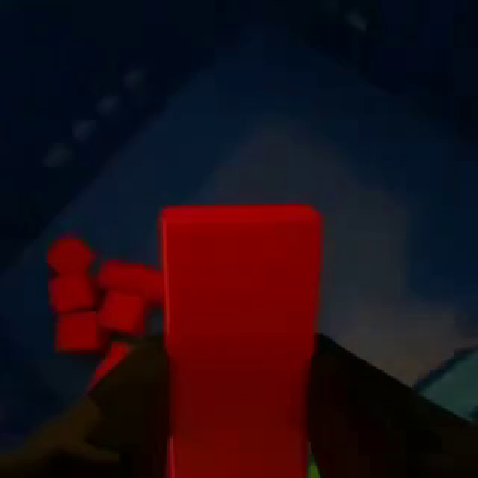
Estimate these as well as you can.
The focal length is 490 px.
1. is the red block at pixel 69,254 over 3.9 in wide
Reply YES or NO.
NO
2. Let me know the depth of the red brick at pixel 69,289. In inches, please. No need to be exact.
16 in
